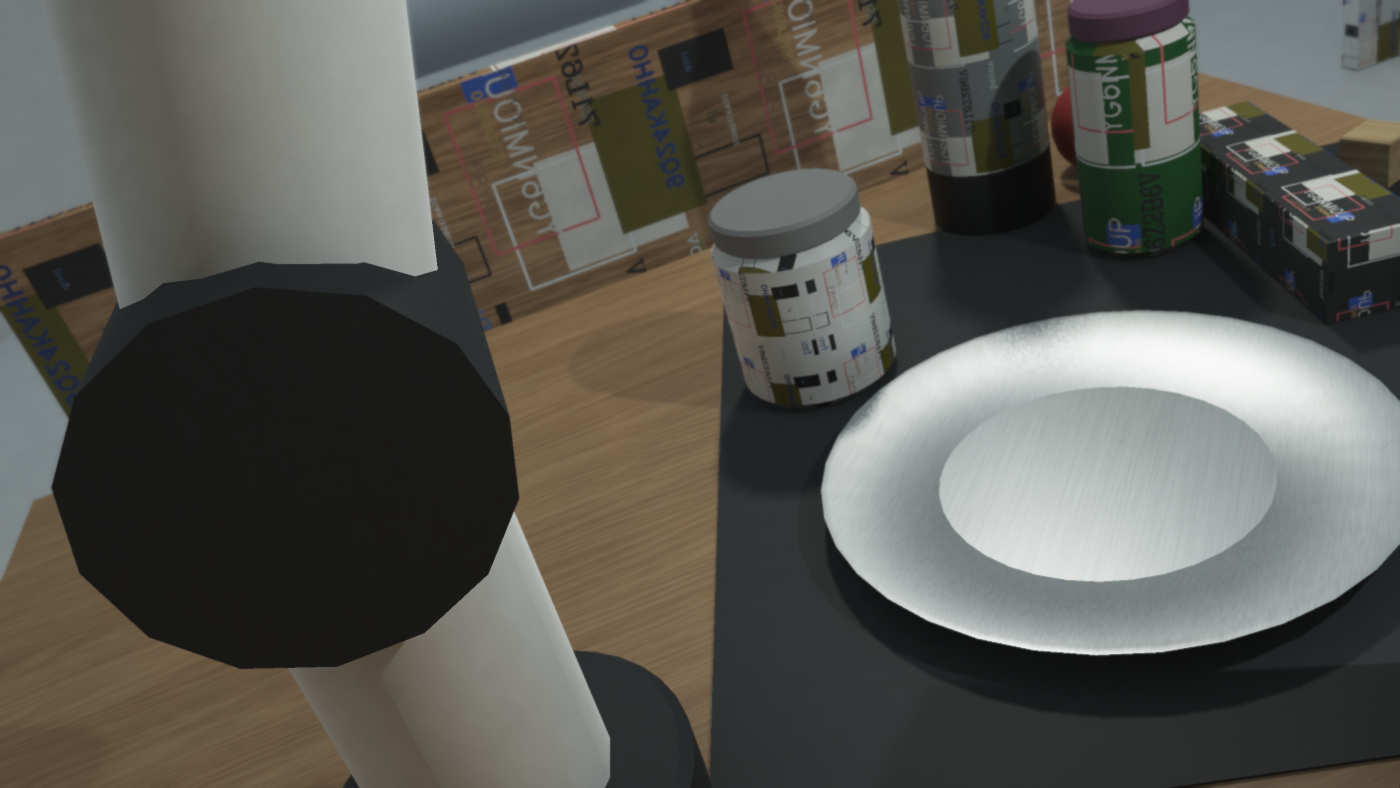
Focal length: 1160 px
<question>What distance separates the jar at (1136, 124) from the camera, in centimetres?</question>
<answer>Roughly 59.6 cm</answer>
<question>What distance separates the box at (1301, 213) from the camera, in centimetres?</question>
<answer>Roughly 54.8 cm</answer>
<question>What distance separates the block at (1373, 150) from the camera, in centimetres?</question>
<answer>Roughly 63.0 cm</answer>
<question>What distance separates the spot at pixel (1256, 414) from the camera, in centimetres?</question>
<answer>Roughly 49.1 cm</answer>
<question>What distance separates the spot at pixel (928, 489) from the camera, in centimetres?</question>
<answer>Roughly 50.5 cm</answer>
<question>What distance separates the spot at pixel (182, 357) from the camera, in centimetres?</question>
<answer>Roughly 24.0 cm</answer>
